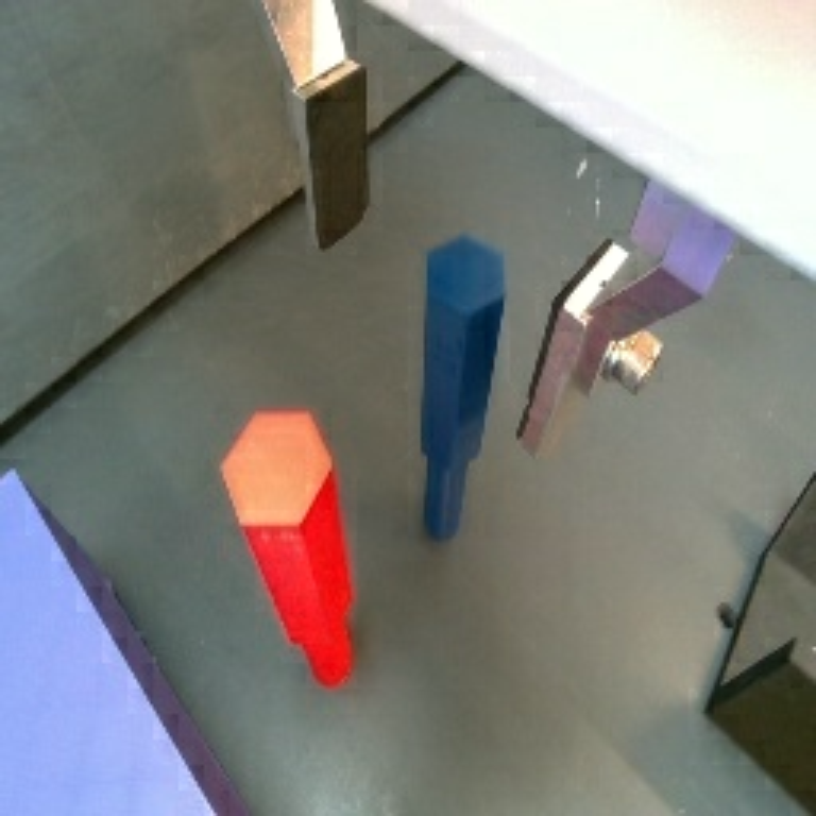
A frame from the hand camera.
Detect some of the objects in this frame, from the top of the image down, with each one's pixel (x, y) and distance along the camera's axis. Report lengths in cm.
- red hexagonal peg: [278, 476], 9.9 cm
- purple plastic block: [90, 721], 12.2 cm

